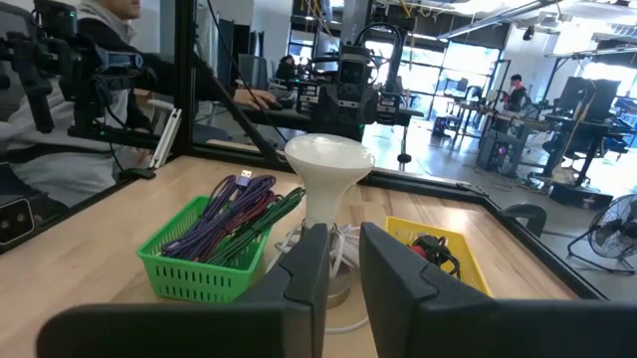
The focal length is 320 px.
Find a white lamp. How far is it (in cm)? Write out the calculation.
Pixel: (330, 159)
Endpoints: (305, 183), (373, 165)
Span in the image = √((373 - 305)² + (183 - 165)²) = 70 px
Actual span ≈ 6.6 cm
Depth = focal length · actual span / span in the image = 320 · 6.6 / 70 = 30.2 cm
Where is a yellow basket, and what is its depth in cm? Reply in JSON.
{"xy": [403, 229], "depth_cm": 45.6}
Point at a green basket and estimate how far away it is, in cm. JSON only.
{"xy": [184, 279], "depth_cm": 29.9}
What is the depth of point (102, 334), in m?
0.04
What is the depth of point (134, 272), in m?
0.35
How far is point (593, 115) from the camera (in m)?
3.34
